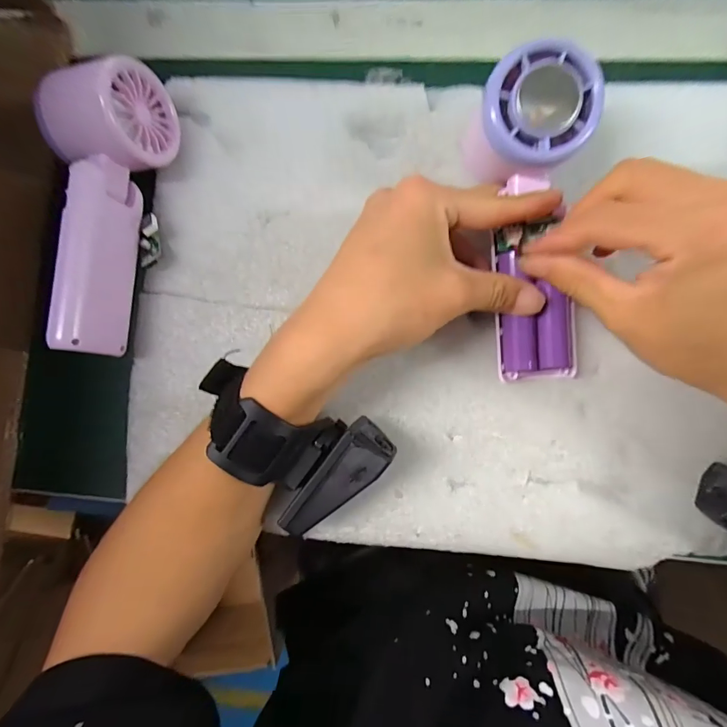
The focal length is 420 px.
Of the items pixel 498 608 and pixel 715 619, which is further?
pixel 715 619

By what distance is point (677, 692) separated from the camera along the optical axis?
20.2 centimetres

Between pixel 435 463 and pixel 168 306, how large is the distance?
191 mm

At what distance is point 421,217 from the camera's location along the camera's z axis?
186mm

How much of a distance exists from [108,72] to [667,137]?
318mm

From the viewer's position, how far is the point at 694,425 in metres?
0.239

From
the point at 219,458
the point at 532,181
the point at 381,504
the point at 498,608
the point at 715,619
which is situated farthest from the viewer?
the point at 715,619

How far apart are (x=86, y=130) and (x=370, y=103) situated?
163mm

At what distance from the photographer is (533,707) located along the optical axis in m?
0.199

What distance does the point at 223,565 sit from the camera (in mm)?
219

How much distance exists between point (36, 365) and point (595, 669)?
40.8cm

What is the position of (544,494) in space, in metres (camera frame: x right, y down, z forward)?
(0.104, 0.075, 0.239)

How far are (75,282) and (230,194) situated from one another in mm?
103

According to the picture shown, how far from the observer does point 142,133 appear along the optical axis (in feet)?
0.795

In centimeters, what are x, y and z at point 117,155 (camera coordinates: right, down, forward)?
(-14.2, -12.0, 24.1)

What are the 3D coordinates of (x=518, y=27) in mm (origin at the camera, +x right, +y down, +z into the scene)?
(99, -215, 266)

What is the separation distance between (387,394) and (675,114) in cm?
23.5

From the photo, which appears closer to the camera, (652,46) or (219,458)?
(219,458)

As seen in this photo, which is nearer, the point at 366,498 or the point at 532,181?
the point at 532,181

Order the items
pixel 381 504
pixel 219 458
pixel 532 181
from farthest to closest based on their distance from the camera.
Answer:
1. pixel 381 504
2. pixel 532 181
3. pixel 219 458

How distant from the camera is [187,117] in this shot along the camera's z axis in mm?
269

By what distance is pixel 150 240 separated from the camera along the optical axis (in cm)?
25.8

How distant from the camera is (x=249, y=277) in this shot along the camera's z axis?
0.262 m
